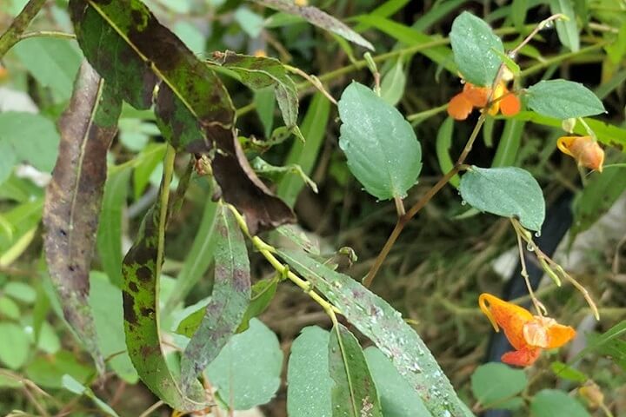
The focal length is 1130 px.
line length the wilted orange flower located at (523, 330) to the small green leaflet located at (221, 298) ... 10 cm.
the surface at (385, 156) depth value ... 32 cm.
the small green leaflet located at (221, 298) camera range ... 29 cm.
closer to camera (the wilted orange flower located at (523, 330) vs the leaf with dark spots located at (80, 200)) ... The leaf with dark spots.
the green oval leaf located at (378, 143) ↔ the leaf with dark spots located at (80, 200) distance ... 9 cm.
the green oval leaf located at (378, 143) z-depth ... 32 cm.
